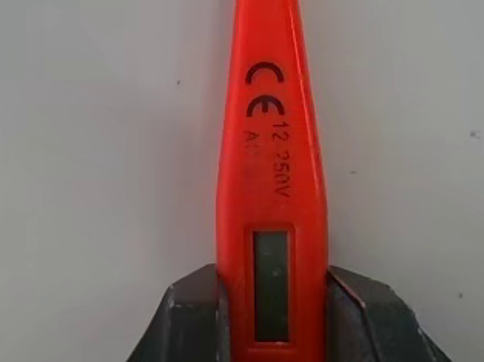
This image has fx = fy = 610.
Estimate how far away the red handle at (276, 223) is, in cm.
9.0
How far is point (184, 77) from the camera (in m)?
0.094
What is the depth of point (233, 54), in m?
0.088
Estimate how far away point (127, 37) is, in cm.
9.4
